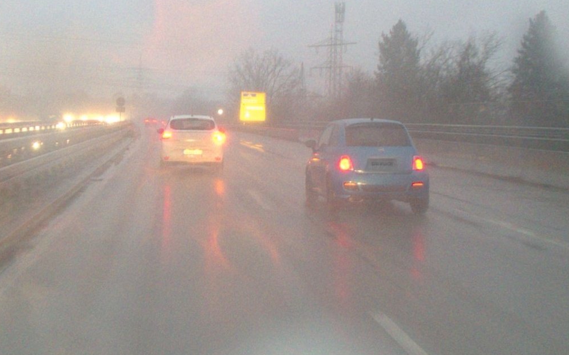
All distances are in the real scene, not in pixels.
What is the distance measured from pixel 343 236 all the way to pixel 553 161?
1041 centimetres

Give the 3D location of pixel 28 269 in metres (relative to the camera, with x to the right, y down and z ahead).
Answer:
(-2.50, 0.87, 8.83)

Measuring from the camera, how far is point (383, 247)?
13941 millimetres

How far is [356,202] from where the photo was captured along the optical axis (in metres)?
13.9

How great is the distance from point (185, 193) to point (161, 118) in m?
1.93

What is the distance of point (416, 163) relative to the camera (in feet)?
46.0

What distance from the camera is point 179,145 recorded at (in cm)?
2326

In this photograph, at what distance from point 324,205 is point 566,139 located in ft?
46.8

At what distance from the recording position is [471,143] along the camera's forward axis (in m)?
14.1

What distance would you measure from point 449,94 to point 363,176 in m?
1.76

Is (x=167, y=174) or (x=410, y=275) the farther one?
(x=167, y=174)

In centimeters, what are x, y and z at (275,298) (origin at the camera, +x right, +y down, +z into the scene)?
(-8, 98, 786)

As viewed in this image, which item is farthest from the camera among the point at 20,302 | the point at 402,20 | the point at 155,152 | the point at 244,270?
the point at 155,152

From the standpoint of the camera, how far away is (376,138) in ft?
45.9

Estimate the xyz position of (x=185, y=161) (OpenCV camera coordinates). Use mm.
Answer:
(-2517, -387, 23254)

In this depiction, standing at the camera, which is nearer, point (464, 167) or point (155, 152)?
point (464, 167)

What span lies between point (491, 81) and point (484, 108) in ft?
1.33

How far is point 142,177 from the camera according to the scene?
22893 millimetres

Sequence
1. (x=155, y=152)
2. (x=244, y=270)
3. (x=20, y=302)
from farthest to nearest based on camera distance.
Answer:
(x=155, y=152)
(x=244, y=270)
(x=20, y=302)

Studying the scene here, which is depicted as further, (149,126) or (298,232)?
(149,126)

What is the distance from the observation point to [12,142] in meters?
23.3

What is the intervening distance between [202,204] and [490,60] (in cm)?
1109

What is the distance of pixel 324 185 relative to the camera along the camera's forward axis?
13954mm
